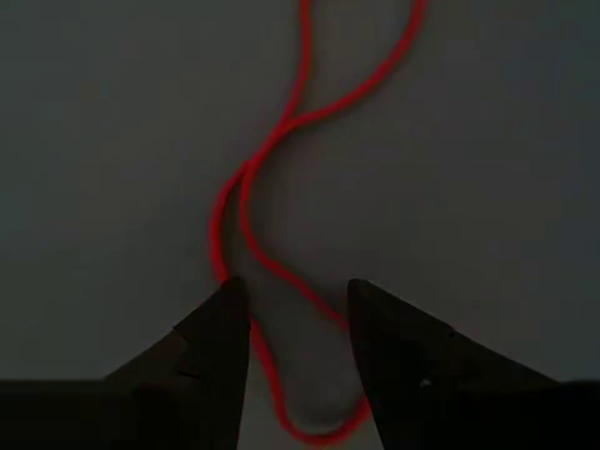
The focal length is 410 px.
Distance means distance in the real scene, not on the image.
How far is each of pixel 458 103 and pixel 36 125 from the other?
113 mm

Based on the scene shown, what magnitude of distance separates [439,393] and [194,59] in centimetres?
9.4

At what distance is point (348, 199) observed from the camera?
114mm

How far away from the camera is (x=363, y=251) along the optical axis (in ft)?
0.38

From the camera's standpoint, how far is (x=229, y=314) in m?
0.08

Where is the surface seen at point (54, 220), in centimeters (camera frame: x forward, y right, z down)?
(10.5, -6.7, -0.1)

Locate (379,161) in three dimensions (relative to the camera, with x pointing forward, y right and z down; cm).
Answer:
(11.3, 2.1, -1.7)

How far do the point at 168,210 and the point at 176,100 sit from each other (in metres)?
0.03

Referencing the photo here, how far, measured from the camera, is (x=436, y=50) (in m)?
0.11

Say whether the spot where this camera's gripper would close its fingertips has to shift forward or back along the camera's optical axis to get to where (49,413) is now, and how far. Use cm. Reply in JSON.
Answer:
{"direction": "back", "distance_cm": 7.6}

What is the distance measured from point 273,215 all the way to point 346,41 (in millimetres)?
50

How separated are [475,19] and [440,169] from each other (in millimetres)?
40

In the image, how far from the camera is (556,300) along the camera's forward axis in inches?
4.93

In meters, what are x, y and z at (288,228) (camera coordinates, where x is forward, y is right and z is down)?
(0.113, -0.004, 0.001)

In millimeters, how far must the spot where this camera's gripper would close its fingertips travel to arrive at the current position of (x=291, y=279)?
7

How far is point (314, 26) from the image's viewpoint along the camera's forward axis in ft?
0.35

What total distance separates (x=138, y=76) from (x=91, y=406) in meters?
0.09

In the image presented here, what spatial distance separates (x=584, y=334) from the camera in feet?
0.42

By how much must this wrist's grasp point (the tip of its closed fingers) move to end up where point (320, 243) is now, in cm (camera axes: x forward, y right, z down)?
(0.5, 0.6, -1.5)

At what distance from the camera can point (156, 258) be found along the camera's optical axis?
4.33 inches

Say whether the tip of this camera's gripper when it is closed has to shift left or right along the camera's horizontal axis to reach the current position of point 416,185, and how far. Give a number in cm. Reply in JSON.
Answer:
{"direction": "right", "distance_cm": 3.2}

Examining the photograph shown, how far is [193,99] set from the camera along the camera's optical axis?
0.10 metres
